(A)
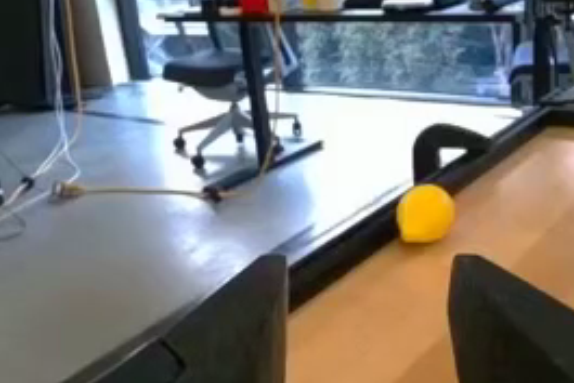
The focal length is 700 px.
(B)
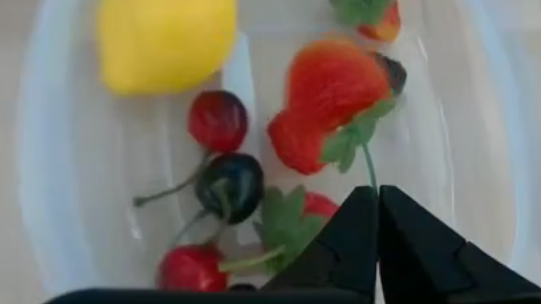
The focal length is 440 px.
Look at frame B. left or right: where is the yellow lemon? left
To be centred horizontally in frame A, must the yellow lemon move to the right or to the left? left
